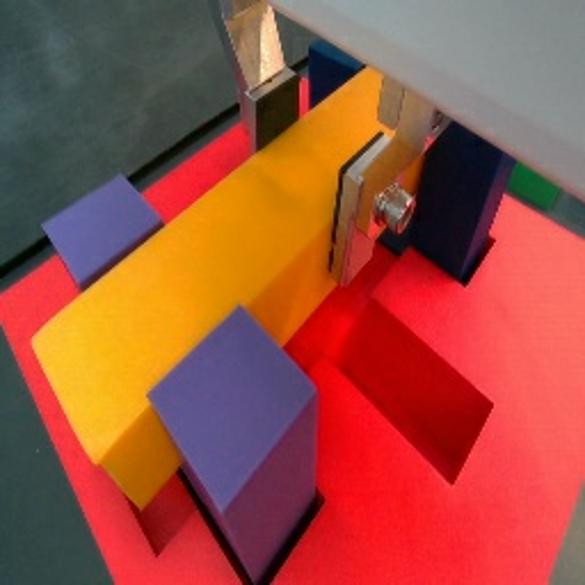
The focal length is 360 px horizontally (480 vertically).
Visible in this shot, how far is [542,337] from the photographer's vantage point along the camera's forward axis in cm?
15.6

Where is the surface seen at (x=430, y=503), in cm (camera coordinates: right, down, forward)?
(5.1, 5.5, 12.5)

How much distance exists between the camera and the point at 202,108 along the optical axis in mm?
336

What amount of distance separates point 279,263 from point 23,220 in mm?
253

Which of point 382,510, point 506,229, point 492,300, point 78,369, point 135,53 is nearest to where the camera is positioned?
point 78,369

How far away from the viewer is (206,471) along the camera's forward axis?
2.98 inches

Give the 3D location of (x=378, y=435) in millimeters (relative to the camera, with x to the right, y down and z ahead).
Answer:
(36, 40, 137)

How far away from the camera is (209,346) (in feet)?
0.301

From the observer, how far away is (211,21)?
34.0 cm

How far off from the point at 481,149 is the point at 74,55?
303 millimetres

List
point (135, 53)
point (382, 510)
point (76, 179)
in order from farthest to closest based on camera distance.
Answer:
1. point (135, 53)
2. point (76, 179)
3. point (382, 510)

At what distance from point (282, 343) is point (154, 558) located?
0.227ft

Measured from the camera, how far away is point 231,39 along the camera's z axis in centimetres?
11.6

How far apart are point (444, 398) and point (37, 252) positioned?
0.964 feet

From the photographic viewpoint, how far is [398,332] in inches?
6.55

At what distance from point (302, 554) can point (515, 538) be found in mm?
71

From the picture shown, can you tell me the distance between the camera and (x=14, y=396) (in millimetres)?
214

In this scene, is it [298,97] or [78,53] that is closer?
[298,97]

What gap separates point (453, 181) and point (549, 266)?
0.068m

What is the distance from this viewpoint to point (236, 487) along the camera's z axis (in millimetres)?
74

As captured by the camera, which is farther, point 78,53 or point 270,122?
point 78,53

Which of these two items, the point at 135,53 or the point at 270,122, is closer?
the point at 270,122

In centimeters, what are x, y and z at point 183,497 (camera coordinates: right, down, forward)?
(-3.9, 5.9, 13.8)
